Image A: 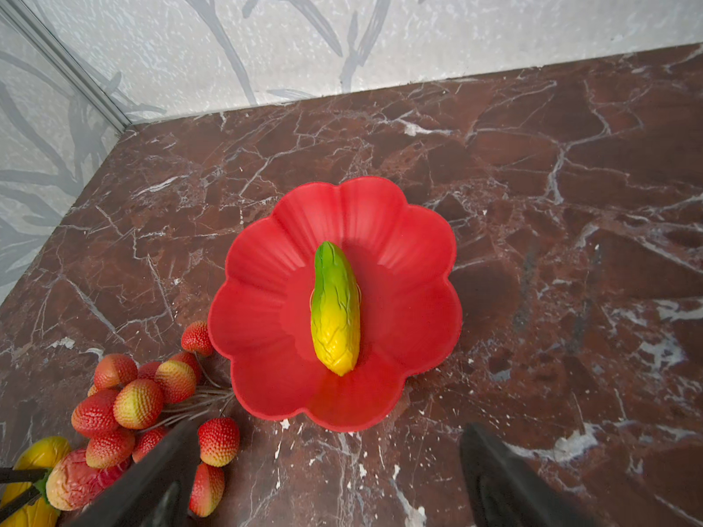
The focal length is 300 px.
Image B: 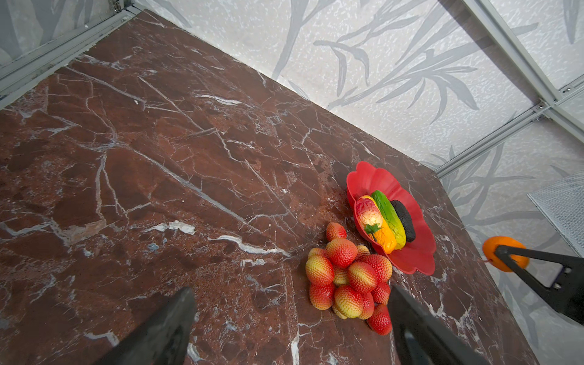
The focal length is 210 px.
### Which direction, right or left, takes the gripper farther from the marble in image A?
left

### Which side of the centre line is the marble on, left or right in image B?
left

